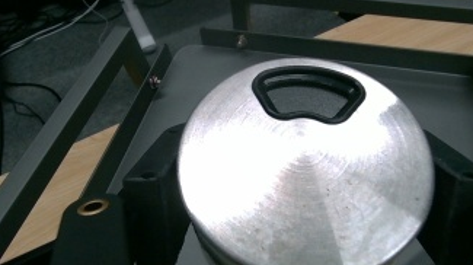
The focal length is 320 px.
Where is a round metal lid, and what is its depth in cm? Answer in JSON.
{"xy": [306, 187], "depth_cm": 7.0}
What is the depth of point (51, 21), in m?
2.318
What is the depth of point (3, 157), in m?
1.507
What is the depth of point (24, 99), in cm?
176.4
